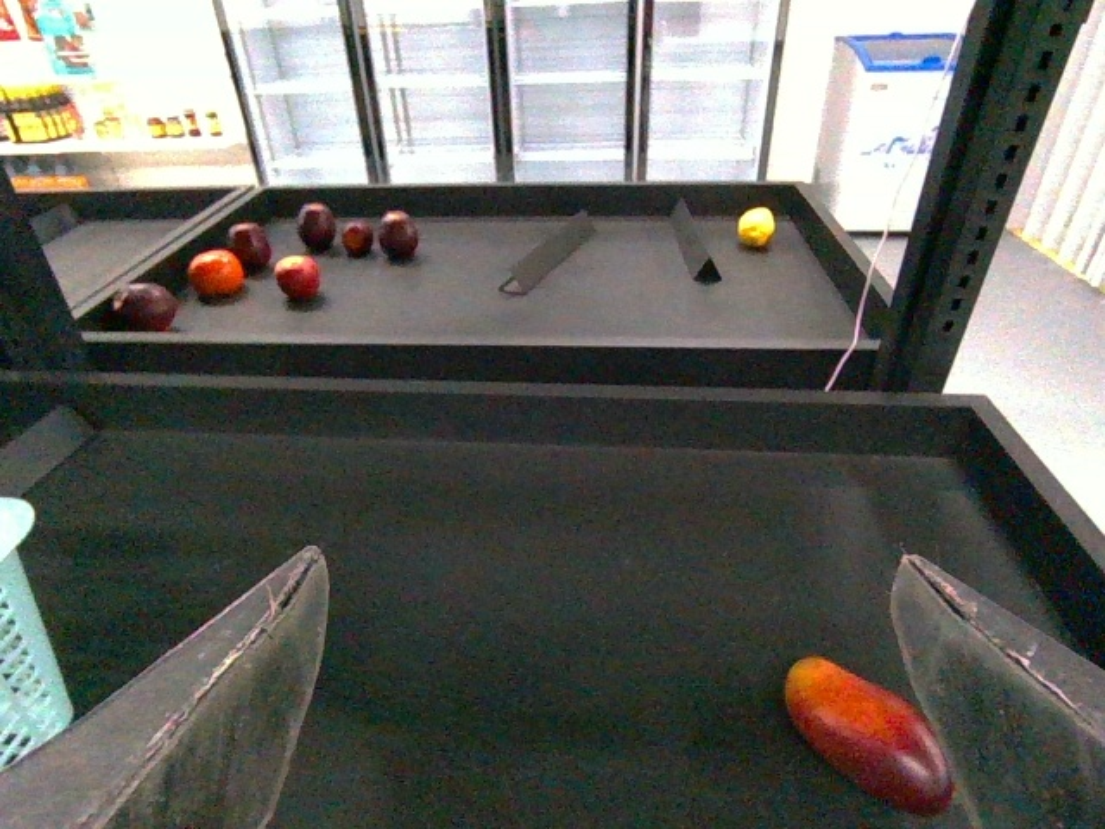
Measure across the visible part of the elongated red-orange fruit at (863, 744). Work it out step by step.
Real size ≈ 6.7 cm
Endpoints: (842, 773), (899, 697)
Size in the image = sqrt((899 - 842)^2 + (773 - 697)^2) = 95 px
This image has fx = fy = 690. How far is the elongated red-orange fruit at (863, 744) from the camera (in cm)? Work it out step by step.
Depth = focal length * real size / size in the image = 690 * 6.7 / 95 = 48.7 cm
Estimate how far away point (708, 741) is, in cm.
50.5
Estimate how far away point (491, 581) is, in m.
0.648
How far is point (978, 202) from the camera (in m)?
0.674
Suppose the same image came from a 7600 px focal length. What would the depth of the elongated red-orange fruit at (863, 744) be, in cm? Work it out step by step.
Depth = focal length * real size / size in the image = 7600 * 6.7 / 95 = 536.0 cm
